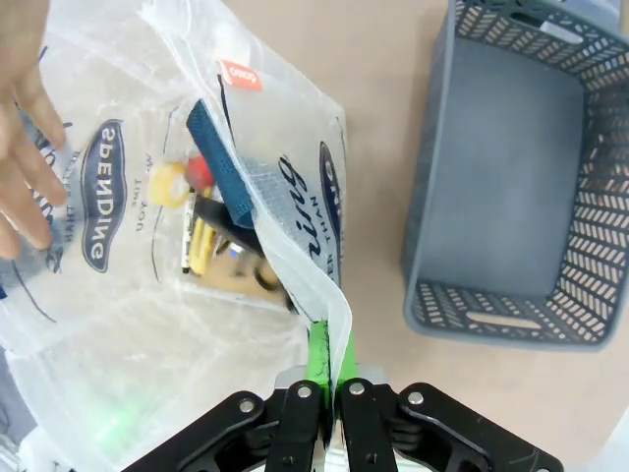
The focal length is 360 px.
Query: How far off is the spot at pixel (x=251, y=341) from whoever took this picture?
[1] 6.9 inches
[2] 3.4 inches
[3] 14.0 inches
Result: 3
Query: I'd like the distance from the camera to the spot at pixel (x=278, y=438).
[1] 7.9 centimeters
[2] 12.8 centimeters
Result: 1
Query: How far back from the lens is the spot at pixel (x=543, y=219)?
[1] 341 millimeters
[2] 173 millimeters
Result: 1
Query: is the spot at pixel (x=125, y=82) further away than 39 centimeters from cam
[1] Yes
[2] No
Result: 2
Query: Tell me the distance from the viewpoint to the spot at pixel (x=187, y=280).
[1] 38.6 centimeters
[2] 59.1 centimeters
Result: 1
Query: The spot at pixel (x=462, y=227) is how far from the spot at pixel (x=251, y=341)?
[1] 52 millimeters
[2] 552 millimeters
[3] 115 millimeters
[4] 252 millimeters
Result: 4
